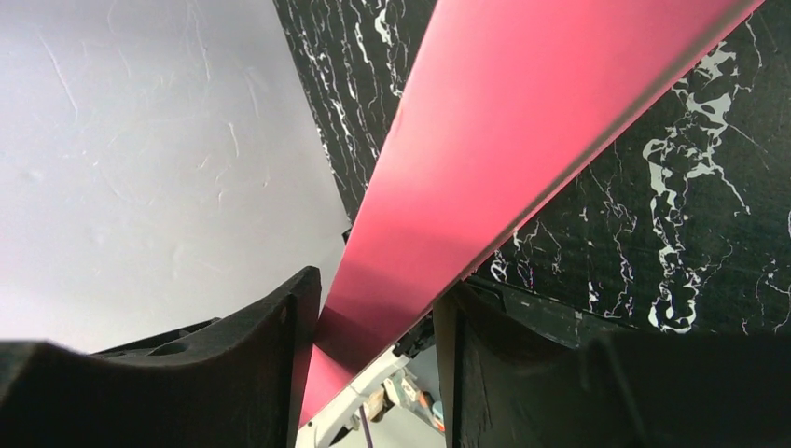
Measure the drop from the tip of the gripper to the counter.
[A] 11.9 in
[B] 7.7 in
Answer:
[A] 11.9 in
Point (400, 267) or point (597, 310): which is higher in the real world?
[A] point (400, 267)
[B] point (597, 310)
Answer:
[A] point (400, 267)
